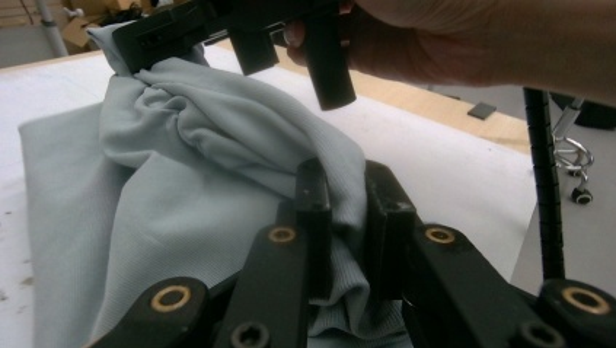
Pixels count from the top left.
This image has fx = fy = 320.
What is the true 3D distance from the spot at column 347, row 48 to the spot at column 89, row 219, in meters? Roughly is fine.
~0.17 meters
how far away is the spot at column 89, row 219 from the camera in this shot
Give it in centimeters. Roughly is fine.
~14 centimeters
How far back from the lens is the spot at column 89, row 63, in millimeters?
~387 millimeters
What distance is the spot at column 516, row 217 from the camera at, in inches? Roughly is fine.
~8 inches
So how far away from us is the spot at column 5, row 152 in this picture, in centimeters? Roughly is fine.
~23 centimeters
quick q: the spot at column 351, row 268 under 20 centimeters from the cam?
yes
